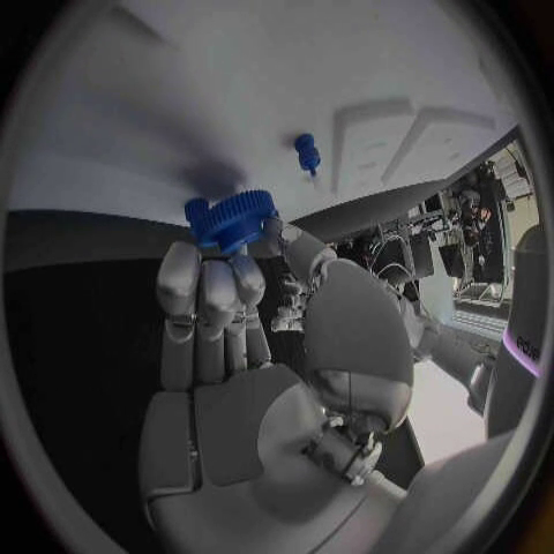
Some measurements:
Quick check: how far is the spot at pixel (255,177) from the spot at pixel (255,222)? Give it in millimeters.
about 35 mm
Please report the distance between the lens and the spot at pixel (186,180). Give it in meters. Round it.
about 0.09 m
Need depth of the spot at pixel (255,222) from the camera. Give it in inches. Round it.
about 4 in
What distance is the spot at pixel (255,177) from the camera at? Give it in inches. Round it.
about 5 in
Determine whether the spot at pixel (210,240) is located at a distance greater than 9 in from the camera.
nope
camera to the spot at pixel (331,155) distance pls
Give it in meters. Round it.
about 0.10 m
